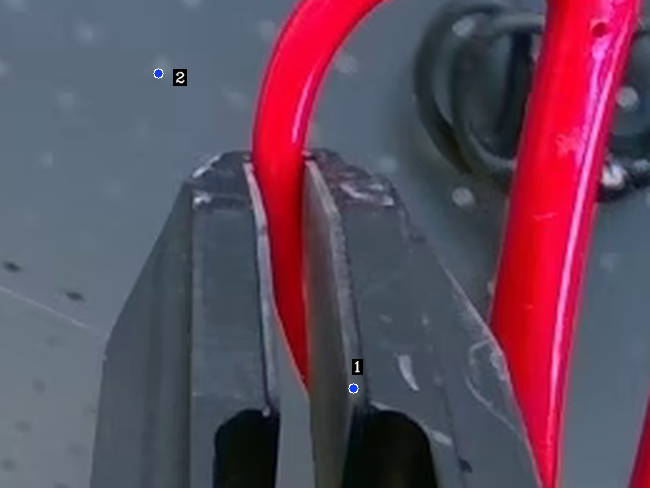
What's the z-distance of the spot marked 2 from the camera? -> 28.7 centimeters
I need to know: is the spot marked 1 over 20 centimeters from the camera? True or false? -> False
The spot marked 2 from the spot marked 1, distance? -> 22.0 centimeters
